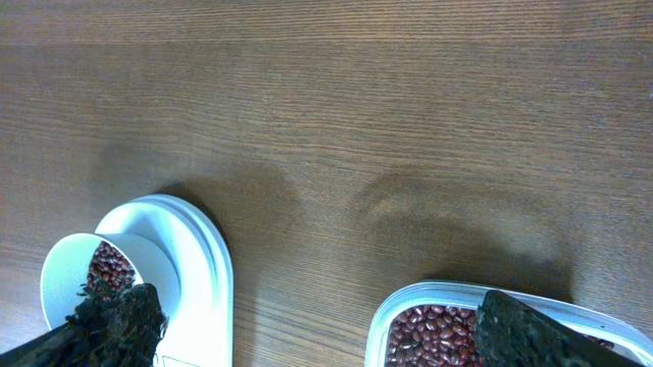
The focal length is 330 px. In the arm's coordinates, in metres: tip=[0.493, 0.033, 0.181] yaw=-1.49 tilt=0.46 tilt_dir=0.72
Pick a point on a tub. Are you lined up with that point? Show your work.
Tub: at (403, 311)
Going straight down, the gripper lands at: (388, 211)
Offset right in the picture ≈ 0.018 m
Offset up in the picture ≈ -0.053 m
Picture right, in the arm's axes = (cos(yaw), sin(yaw)) = (cos(-1.49), sin(-1.49)) = (0.081, -0.997)
Picture up, in the arm's axes = (-sin(yaw), cos(yaw)) = (0.997, 0.081)
Move = offset right · picture right + offset up · picture up = 0.018 · (0.081, -0.997) + (-0.053) · (0.997, 0.081) = (-0.051, -0.022) m
Target = tip + move = (0.493, 0.033) + (-0.051, -0.022) = (0.442, 0.011) m
Distance to move = √((-0.051)² + (-0.022)²) = 0.056 m
Lined up (within 0.02 m)? 0.056 ≥ 0.02, so no
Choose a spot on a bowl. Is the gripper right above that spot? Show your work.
Bowl: at (63, 275)
Going straight down, the gripper lands at: (388, 211)
Offset right in the picture ≈ -0.277 m
Offset up in the picture ≈ -0.063 m
Picture right, in the arm's axes = (cos(yaw), sin(yaw)) = (cos(-1.49), sin(-1.49)) = (0.081, -0.997)
Picture up, in the arm's axes = (-sin(yaw), cos(yaw)) = (0.997, 0.081)
Move = offset right · picture right + offset up · picture up = -0.277 · (0.081, -0.997) + (-0.063) · (0.997, 0.081) = (-0.085, 0.271) m
Target = tip + move = (0.493, 0.033) + (-0.085, 0.271) = (0.408, 0.304) m
Distance to move = √((-0.085)² + 0.271²) = 0.284 m
Lined up (within 0.02 m)? 0.284 ≥ 0.02, so no
